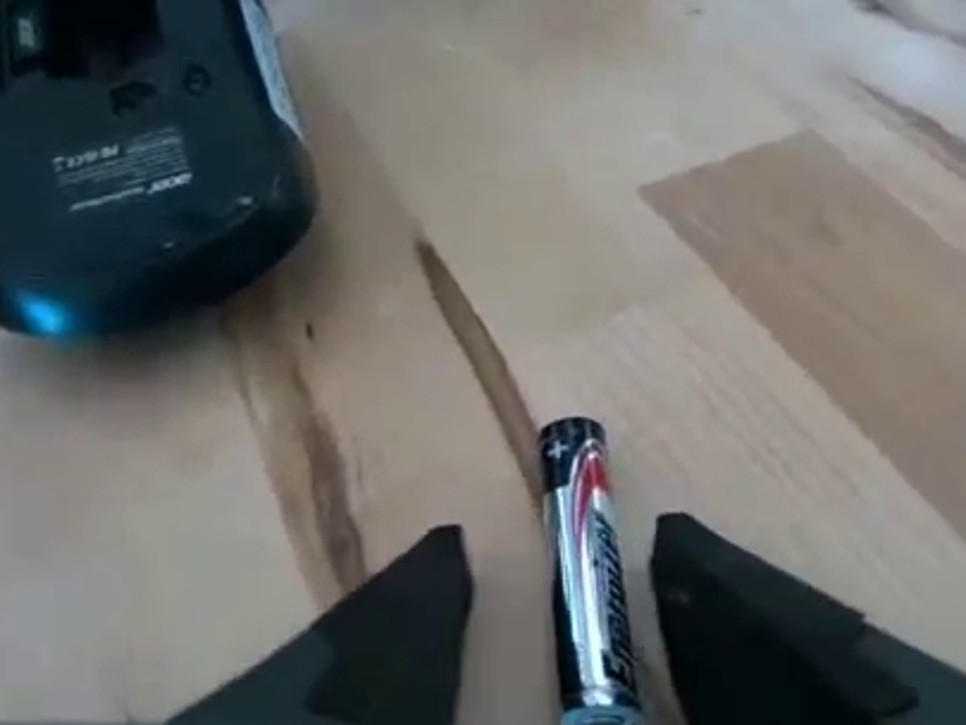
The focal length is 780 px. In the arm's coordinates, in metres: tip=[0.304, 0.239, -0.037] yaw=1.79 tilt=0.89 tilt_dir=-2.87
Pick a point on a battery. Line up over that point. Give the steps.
Battery: at (590, 575)
Spot straight below the gripper: (576, 564)
Error right in the picture ≈ 0.002 m
Error up in the picture ≈ -0.006 m
Picture right, in the arm's axes = (cos(yaw), sin(yaw)) = (cos(1.79), sin(1.79)) = (-0.217, 0.976)
Picture up, in the arm's axes = (-sin(yaw), cos(yaw)) = (-0.976, -0.217)
Move = error right × picture right + error up × picture up = 0.002 × (-0.217, 0.976) + (-0.006) × (-0.976, -0.217) = (0.005, 0.003) m
Goal = tip + move = (0.304, 0.239) + (0.005, 0.003) = (0.309, 0.242) m
Length of the move = √(0.005² + 0.003²) = 0.006 m
Lined up before the move (within 0.02 m)? 0.006 < 0.02, so yes
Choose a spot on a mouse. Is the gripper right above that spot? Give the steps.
Mouse: at (120, 144)
Spot straight below the gripper: (576, 564)
Error right in the picture ≈ -0.075 m
Error up in the picture ≈ 0.072 m
Picture right, in the arm's axes = (cos(yaw), sin(yaw)) = (cos(1.79), sin(1.79)) = (-0.217, 0.976)
Picture up, in the arm's axes = (-sin(yaw), cos(yaw)) = (-0.976, -0.217)
Move = error right × picture right + error up × picture up = -0.075 × (-0.217, 0.976) + 0.072 × (-0.976, -0.217) = (-0.054, -0.089) m
Goal = tip + move = (0.304, 0.239) + (-0.054, -0.089) = (0.250, 0.150) m
Length of the move = √((-0.054)² + (-0.089)²) = 0.104 m
Lined up (within 0.02 m)? 0.104 ≥ 0.02, so no
